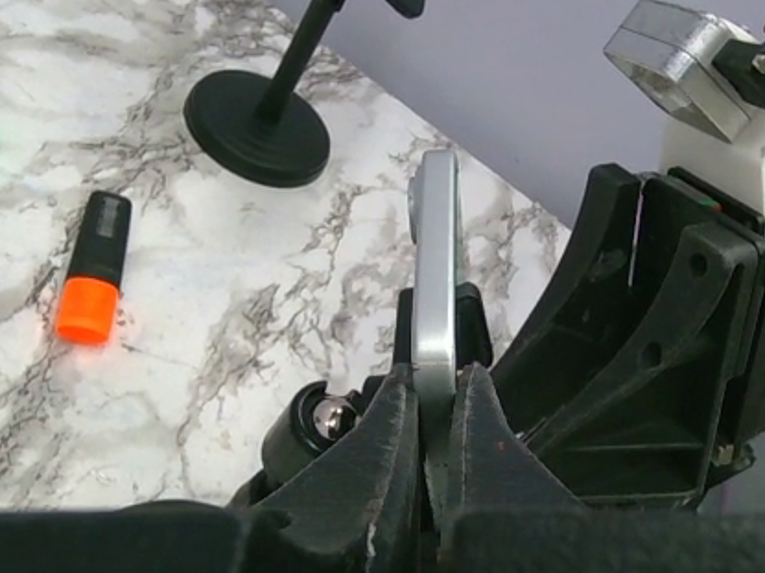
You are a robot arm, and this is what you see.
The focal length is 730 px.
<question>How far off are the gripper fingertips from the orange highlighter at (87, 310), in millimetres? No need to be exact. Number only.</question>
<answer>304</answer>
